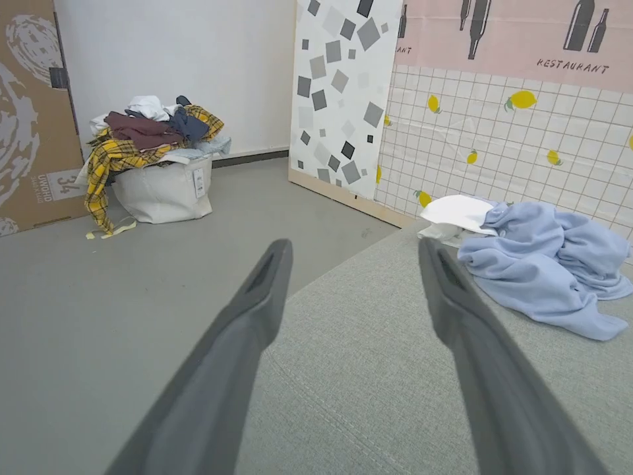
**Question:** If the camera wanted to lean toward the garment at x=148, y=132, which way would it lean, right or left?
**Answer:** left

**Question:** Relative to the garment at x=148, y=132, is steering to the left a move toward or away from it?
**Answer:** toward

